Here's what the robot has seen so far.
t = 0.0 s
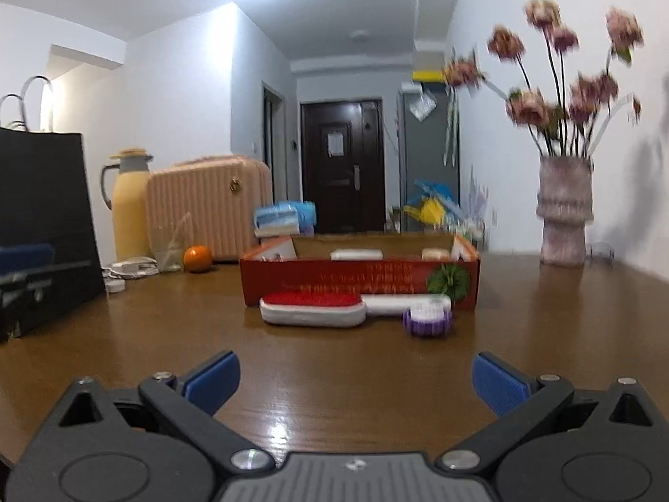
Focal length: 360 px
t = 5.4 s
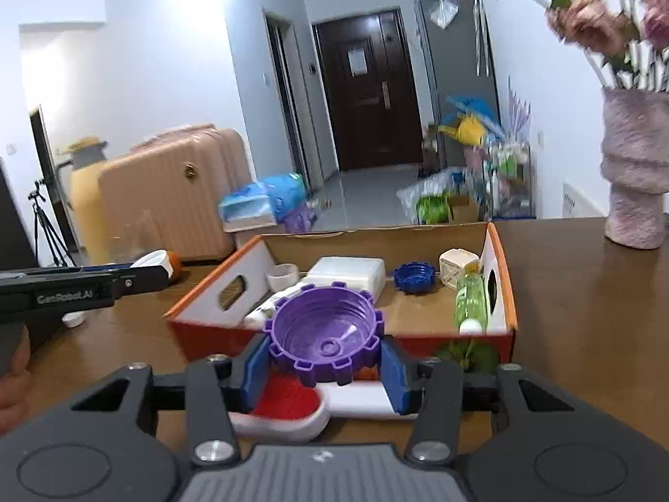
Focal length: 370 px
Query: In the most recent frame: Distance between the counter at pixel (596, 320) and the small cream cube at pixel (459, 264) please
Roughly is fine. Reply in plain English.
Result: It's about 7 inches.
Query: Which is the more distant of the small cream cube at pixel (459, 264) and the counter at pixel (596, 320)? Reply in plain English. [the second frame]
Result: Farther: the small cream cube
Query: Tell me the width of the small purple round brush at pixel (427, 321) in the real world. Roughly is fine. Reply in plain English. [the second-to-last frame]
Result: It measures about 2 inches.
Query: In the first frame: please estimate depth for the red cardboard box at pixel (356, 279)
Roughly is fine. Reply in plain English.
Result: It's about 18 inches away.
